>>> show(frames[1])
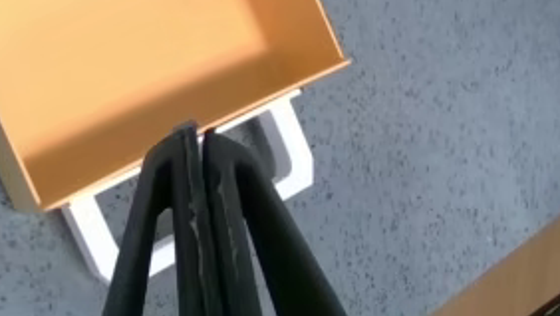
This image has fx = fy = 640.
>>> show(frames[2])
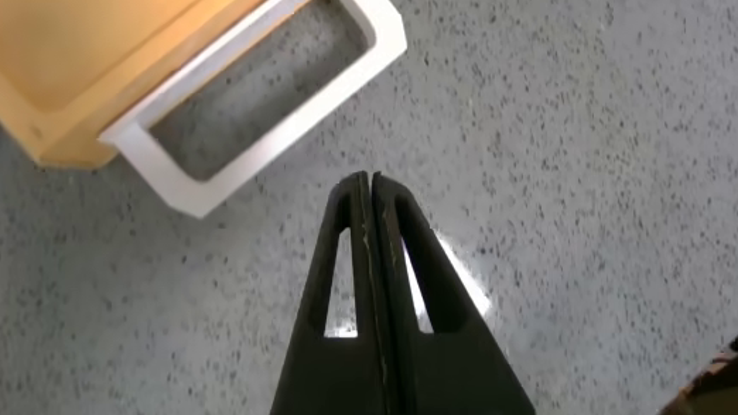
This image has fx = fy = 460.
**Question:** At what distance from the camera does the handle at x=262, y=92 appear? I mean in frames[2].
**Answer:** Estimated at 25.5 centimetres.

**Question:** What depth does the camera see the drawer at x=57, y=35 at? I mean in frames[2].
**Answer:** 16.6 centimetres.

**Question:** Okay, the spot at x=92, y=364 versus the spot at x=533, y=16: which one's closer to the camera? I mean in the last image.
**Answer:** The spot at x=92, y=364, I think.

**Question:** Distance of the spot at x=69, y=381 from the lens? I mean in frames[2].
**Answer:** About 23.8 centimetres.

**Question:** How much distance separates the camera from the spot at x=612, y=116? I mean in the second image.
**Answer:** 30.4 centimetres or so.

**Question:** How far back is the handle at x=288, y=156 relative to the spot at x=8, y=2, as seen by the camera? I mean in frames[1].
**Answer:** About 5.2 centimetres.

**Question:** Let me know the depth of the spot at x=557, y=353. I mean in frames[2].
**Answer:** I'd say 30.3 centimetres.

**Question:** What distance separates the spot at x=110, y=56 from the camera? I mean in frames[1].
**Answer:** Estimated at 36.1 centimetres.

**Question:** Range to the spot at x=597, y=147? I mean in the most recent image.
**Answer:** 30.3 centimetres, roughly.

